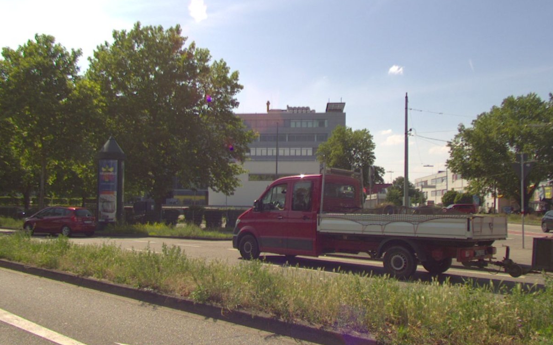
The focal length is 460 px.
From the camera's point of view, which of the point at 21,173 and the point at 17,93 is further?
the point at 21,173

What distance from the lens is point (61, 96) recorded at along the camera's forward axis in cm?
2975

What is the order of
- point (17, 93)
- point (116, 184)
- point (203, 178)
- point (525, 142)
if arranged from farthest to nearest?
point (525, 142)
point (203, 178)
point (17, 93)
point (116, 184)

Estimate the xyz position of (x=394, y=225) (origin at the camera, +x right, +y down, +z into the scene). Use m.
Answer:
(2.43, 1.08, 9.67)

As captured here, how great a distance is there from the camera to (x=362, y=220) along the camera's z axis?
10.2 m

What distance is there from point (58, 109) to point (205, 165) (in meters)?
10.9

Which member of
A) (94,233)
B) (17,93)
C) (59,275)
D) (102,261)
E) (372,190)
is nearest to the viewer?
(59,275)

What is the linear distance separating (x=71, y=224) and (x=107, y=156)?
4955 mm

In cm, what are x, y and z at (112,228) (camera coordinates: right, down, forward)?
(-870, 289, 2396)

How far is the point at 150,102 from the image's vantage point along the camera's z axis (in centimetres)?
3384

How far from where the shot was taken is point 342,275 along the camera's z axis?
10100mm

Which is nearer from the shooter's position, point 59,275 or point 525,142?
point 59,275

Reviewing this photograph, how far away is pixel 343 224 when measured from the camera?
1061 centimetres

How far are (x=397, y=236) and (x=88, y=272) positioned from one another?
6091 millimetres

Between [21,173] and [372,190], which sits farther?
[21,173]

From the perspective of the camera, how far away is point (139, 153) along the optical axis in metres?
34.3

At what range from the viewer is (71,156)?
30294 mm

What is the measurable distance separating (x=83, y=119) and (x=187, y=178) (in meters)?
11.6

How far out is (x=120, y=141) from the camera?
32.7 metres

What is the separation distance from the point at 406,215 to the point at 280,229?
347 cm

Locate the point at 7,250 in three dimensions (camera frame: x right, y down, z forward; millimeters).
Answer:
(-6222, 1741, 10275)

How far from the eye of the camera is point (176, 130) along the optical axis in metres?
33.9

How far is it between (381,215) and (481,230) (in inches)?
130
